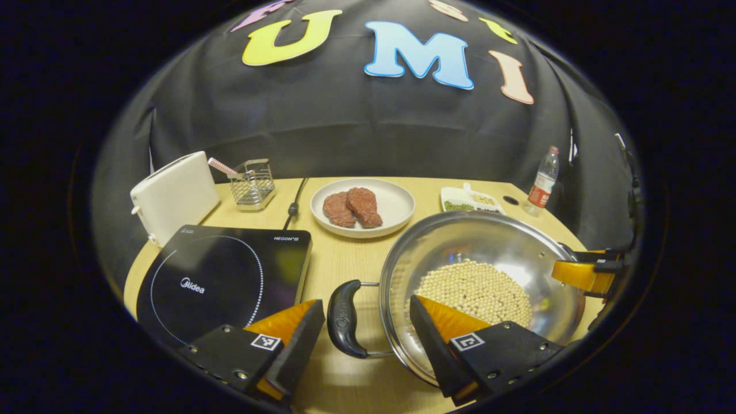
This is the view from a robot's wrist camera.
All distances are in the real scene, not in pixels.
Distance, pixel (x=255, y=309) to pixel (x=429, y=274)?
22.0 centimeters
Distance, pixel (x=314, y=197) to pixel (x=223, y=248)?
23.0 centimeters
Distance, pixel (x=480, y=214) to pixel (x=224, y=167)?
50.4 centimeters
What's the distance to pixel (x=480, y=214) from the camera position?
24.0 centimeters
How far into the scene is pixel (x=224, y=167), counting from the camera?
30.4 centimeters
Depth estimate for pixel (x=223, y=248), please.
19.8 centimeters
